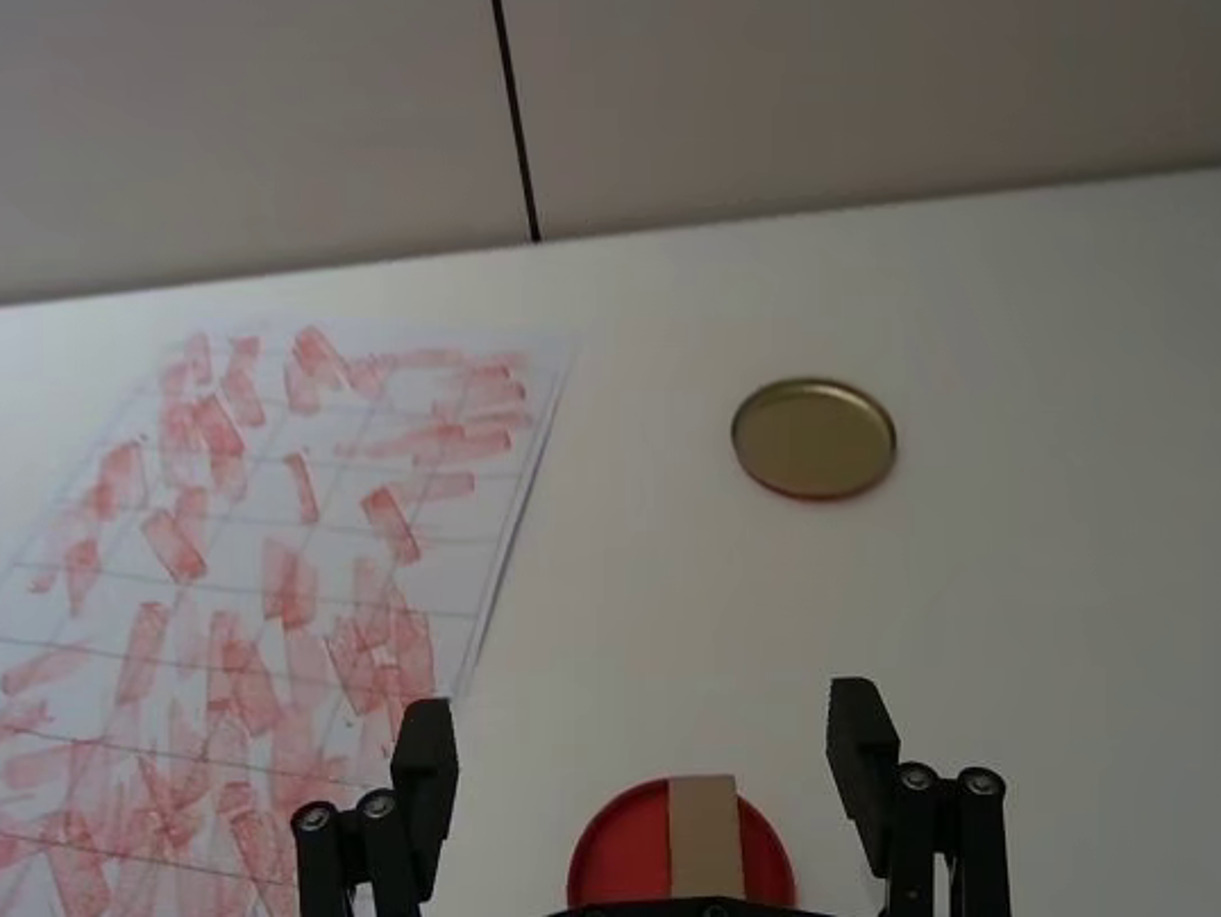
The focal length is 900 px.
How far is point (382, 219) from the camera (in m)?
0.451
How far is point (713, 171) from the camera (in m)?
0.444
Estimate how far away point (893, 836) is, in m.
0.144
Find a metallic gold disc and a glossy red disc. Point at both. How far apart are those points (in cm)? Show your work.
Metallic gold disc: pixel (811, 439), depth ≈ 35.3 cm
Glossy red disc: pixel (616, 843), depth ≈ 25.5 cm
Offset in the image plane ≈ 14.3 cm
Depth offset = 35.3 - 25.5 = 9.8 cm
Distance = sqrt(offset in the image plane^2 + depth offset^2) = sqrt(14.3^2 + 9.8^2) = 17.3 cm
